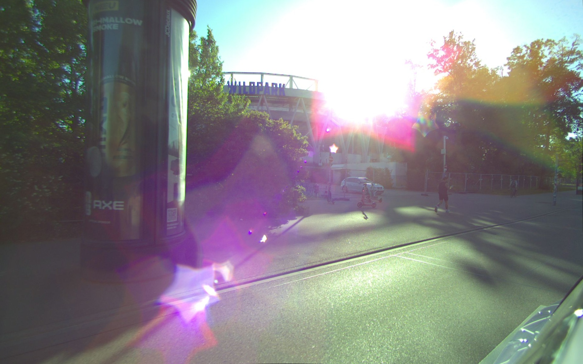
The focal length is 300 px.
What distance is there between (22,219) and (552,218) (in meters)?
17.8

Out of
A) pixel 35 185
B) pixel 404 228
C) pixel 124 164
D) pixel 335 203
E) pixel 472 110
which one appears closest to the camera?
pixel 124 164

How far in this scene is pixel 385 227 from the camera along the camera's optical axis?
9.27 metres

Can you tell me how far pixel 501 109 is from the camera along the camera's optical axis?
36754mm

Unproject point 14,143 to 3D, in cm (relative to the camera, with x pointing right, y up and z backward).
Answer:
(-594, 73, -655)

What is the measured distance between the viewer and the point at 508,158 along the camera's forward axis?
4239 cm

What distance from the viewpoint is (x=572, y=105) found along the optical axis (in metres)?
37.1

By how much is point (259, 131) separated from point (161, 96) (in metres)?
6.69

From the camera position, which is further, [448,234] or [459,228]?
[459,228]

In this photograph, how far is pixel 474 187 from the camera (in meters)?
31.2

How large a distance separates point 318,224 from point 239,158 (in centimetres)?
345

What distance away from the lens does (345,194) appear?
76.4ft

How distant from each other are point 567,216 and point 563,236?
695 cm

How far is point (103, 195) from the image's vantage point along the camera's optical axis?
4.30m

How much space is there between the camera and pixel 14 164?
652cm

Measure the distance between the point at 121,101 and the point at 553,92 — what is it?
1979 inches

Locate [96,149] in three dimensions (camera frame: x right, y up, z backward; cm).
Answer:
(-274, 40, -432)

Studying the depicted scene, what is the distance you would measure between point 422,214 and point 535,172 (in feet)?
174

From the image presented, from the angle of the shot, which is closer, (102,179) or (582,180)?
(102,179)

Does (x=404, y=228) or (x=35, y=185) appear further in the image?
(x=404, y=228)

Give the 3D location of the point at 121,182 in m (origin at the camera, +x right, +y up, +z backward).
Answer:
(-2.37, -0.05, -4.29)

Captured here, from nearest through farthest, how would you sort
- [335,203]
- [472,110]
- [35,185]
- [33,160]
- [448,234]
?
[35,185] < [33,160] < [448,234] < [335,203] < [472,110]

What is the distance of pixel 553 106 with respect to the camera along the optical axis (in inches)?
1491
